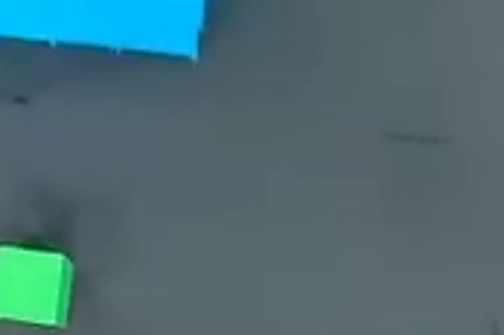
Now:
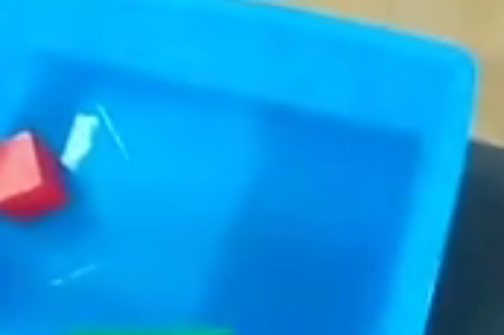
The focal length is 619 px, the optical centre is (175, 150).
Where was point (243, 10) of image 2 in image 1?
out of view
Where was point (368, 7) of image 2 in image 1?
out of view
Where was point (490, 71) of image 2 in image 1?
out of view
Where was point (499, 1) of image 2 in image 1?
out of view
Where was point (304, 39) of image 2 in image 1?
out of view
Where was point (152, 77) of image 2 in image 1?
out of view
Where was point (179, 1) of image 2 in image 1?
out of view
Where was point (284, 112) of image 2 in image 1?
out of view
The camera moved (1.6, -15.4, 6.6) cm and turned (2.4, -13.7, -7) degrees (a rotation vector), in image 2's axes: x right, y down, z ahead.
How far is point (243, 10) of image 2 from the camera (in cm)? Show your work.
Same point in image 1: out of view, so can't triangulate
Estimated depth ≈ 23.4 cm
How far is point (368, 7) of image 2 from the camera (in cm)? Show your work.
Same point in image 1: out of view, so can't triangulate
Estimated depth ≈ 111.4 cm
